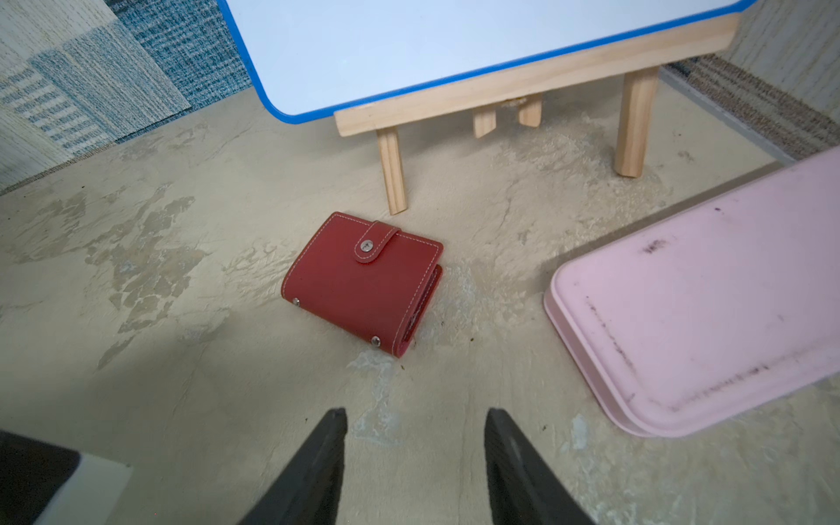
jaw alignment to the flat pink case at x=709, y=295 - 14.8 centimeters to the right and 0.6 centimeters up
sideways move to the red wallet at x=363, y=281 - 3.8 centimeters to the left
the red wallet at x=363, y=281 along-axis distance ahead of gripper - 12.0 centimeters
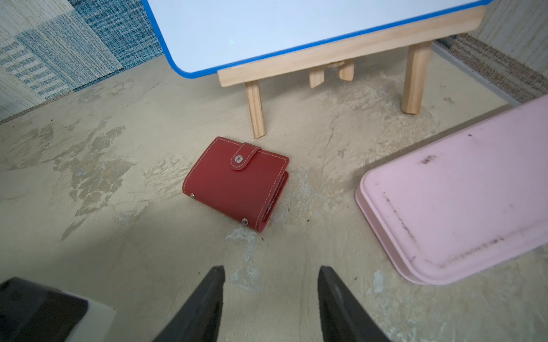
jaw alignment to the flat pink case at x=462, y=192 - 14.7 centimeters to the right and 0.7 centimeters up
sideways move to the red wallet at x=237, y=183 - 3.8 centimeters to the left
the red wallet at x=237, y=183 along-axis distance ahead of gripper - 11.7 centimeters
